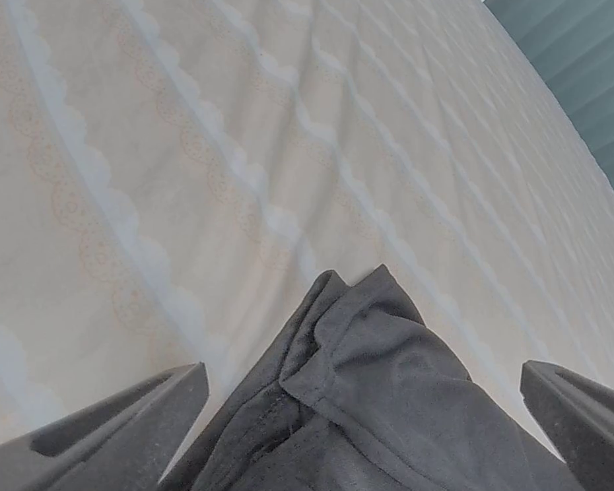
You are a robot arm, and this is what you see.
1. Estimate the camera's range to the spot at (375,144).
I'd estimate 28.2 cm.
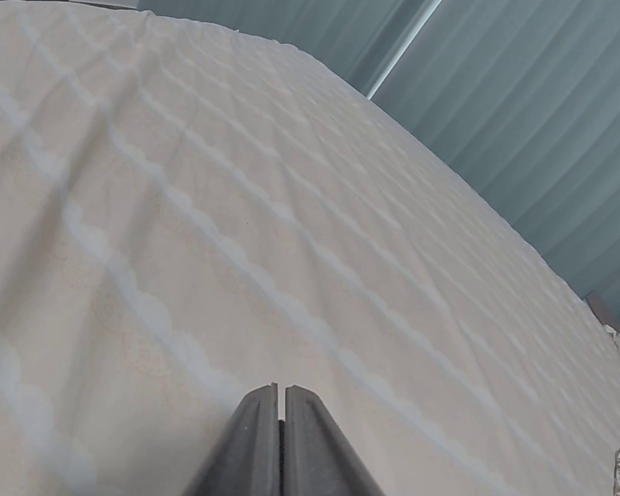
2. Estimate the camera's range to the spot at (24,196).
I'd estimate 14.1 cm.
